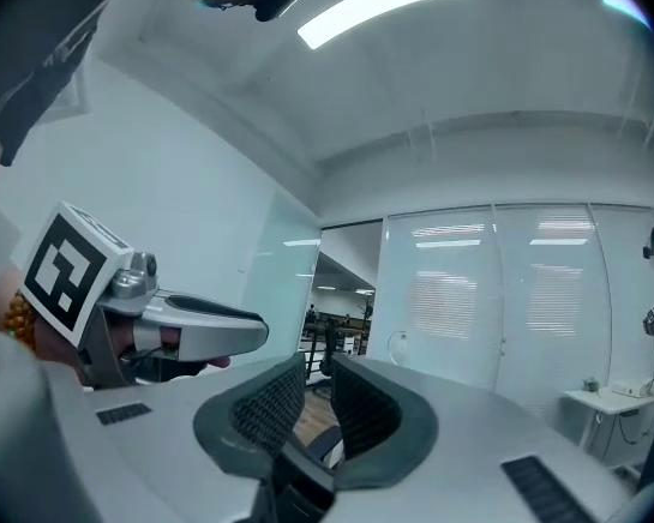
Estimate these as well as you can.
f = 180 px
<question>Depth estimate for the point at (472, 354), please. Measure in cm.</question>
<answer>109.4 centimetres</answer>
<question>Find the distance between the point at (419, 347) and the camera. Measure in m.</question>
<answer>1.363 metres</answer>
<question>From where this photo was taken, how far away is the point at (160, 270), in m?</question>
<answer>1.070 metres</answer>
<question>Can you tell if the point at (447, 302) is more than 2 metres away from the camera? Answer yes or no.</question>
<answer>No</answer>
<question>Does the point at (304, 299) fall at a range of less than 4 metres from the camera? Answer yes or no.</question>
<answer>Yes</answer>
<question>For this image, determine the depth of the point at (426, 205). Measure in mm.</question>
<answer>1678 millimetres</answer>
